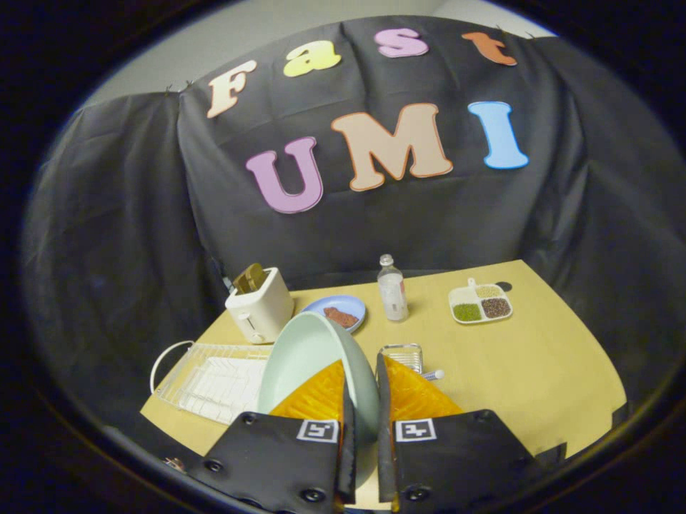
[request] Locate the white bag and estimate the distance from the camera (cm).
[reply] Not visible
